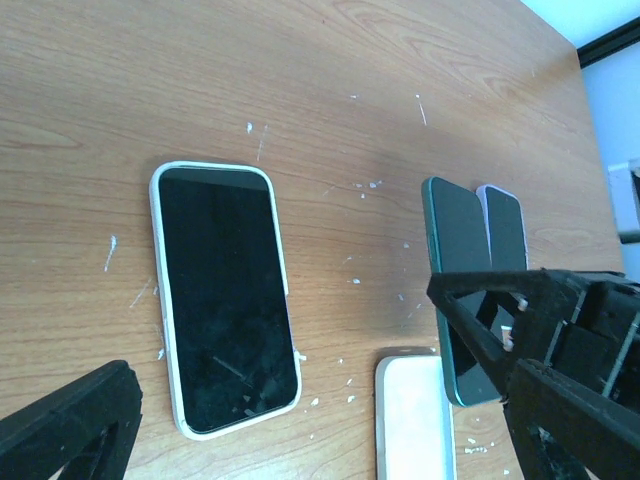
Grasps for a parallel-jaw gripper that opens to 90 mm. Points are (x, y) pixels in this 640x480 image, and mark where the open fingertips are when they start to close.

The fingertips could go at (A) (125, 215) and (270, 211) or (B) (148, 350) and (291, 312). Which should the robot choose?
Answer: B

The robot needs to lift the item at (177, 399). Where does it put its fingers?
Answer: [[145, 300], [288, 281]]

